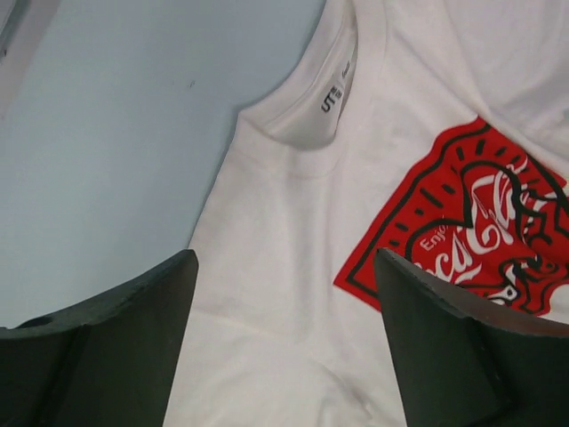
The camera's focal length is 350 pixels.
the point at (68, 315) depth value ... 7.9 centimetres
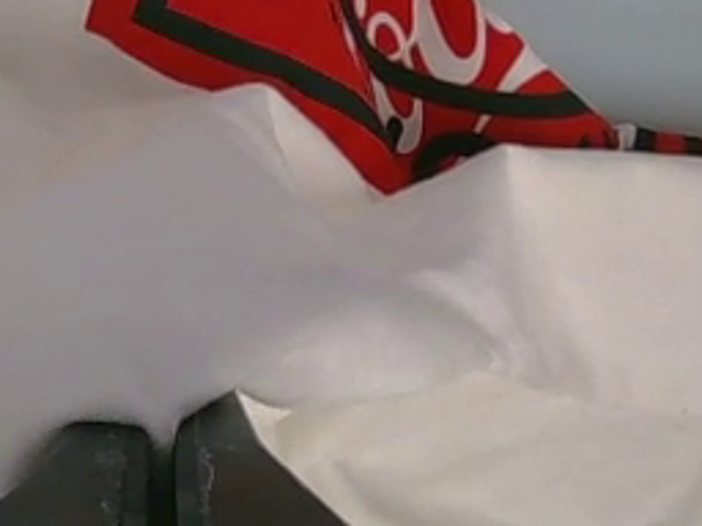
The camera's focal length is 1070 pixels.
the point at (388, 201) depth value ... 29.8 centimetres
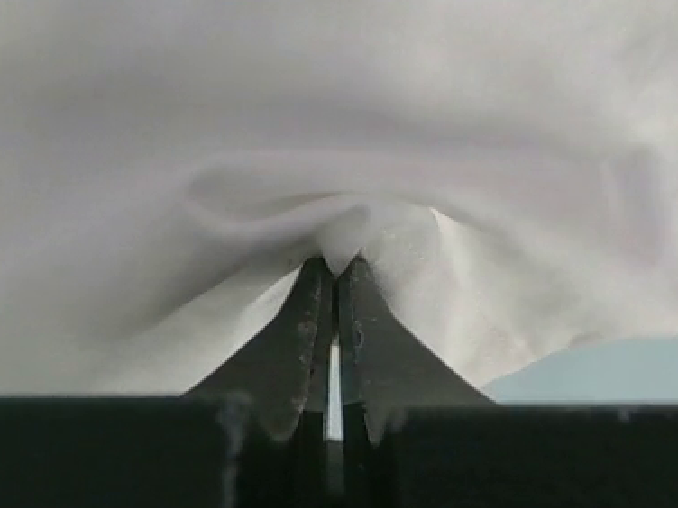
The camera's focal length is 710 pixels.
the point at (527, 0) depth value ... 14.7 centimetres
